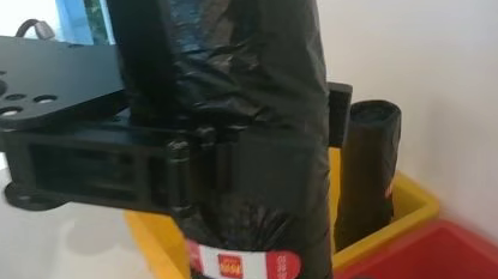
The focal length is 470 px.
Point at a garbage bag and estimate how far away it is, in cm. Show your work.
Pixel: (373, 131)
Endpoints: (341, 173), (393, 178)
Span in the image = sqrt((393 - 341)^2 + (178 - 173)^2) = 52 px
True span ≈ 4.1 cm
Depth = focal length * true span / span in the image = 470 * 4.1 / 52 = 37.1 cm
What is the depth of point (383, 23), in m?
0.404
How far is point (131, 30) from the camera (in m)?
0.128
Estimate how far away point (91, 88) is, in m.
0.143
